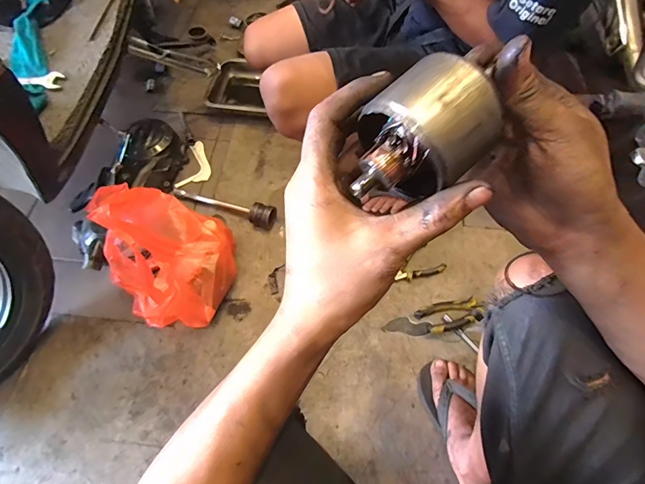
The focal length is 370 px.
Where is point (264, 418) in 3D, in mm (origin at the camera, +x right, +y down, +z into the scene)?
(-36, 109, 231)

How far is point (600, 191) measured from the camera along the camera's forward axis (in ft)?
0.698

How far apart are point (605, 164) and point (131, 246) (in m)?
0.596

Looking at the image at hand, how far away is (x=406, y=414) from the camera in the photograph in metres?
0.716

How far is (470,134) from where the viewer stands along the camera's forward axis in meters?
0.177

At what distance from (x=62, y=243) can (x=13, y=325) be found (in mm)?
226

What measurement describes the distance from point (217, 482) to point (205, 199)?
76.9 cm

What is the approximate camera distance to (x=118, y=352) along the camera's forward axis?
0.759m

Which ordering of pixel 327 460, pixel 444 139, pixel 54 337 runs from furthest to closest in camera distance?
1. pixel 54 337
2. pixel 327 460
3. pixel 444 139

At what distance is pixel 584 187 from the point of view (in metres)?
0.211

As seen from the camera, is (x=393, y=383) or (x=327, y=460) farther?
(x=393, y=383)

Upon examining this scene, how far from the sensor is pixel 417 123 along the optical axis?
0.170 m

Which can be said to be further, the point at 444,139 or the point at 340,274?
the point at 340,274

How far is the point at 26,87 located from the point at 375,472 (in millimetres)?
963

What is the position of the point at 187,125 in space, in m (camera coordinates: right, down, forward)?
(-0.387, -0.335, 1.074)

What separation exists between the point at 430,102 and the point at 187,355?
0.738 metres

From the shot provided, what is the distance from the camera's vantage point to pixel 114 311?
821 millimetres

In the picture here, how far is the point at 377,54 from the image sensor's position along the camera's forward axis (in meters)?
0.647

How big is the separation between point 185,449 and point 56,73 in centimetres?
79.5

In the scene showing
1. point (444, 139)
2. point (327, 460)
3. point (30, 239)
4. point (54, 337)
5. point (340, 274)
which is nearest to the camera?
point (444, 139)

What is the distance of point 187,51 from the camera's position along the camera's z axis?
1181mm

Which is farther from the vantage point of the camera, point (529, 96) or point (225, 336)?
point (225, 336)

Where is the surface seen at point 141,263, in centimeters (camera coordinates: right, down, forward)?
(-29.1, 3.4, 60.3)
